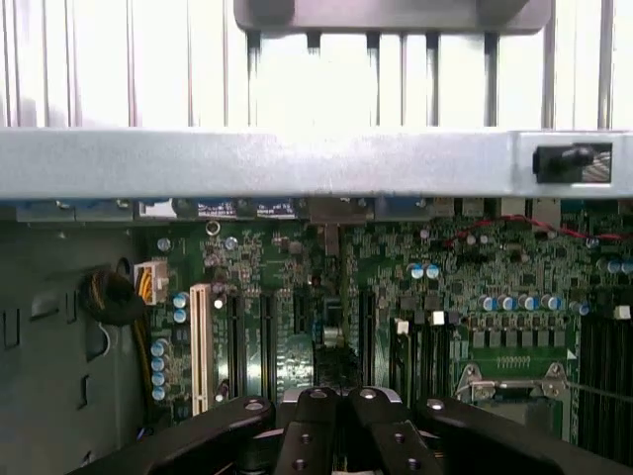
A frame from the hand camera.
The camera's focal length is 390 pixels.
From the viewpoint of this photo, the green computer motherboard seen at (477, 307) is 24.5 centimeters away.
